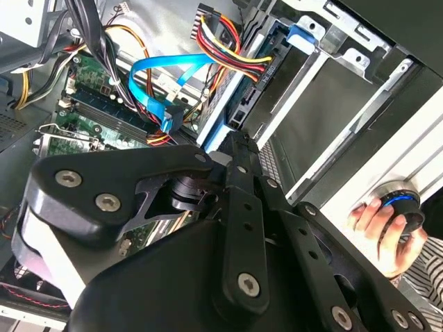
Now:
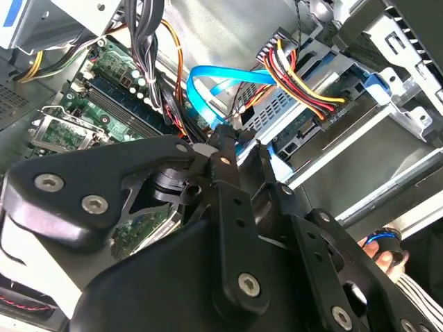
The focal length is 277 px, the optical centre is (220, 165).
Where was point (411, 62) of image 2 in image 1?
[318, 5]
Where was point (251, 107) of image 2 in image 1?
[215, 88]
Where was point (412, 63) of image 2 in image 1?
[319, 5]
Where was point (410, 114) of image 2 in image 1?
[344, 58]
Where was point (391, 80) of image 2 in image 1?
[311, 28]
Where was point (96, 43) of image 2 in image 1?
[71, 60]
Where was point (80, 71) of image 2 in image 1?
[64, 88]
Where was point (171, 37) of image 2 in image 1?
[135, 41]
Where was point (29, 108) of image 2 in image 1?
[27, 129]
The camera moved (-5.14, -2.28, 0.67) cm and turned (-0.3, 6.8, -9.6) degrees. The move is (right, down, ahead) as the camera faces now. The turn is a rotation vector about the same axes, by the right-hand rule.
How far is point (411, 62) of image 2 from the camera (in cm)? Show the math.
In image 1: (318, 5)
Lens distortion: small
With the camera's turn undone = (318, 5) rotated by (0.3, -6.8, 9.6) degrees = (307, 25)
Parallax in x = 307 - 411 = -104 px
Pixels from centre = 307 - 220 = 87 px
Depth = (focal length × move right - pixels from centre × move ahead) / parallax = (277 × (-5.14) - 87 × 0.67) / (-104) = (-1423.78 - 58.29) / (-104) = -1482.07 / (-104) = 14.3 cm
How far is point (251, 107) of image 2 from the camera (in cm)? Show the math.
In image 1: (215, 88)
Lens distortion: small
With the camera's turn undone = (215, 88) rotated by (0.3, -6.8, 9.6) degrees = (195, 83)
Parallax in x = 195 - 251 = -56 px
Pixels from centre = 195 - 220 = -25 px
Depth = (focal length × move right - pixels from centre × move ahead) / parallax = (277 × (-5.14) - (-25) × 0.67) / (-56) = (-1423.78 - (-16.75)) / (-56) = -1407.03 / (-56) = 25.1 cm
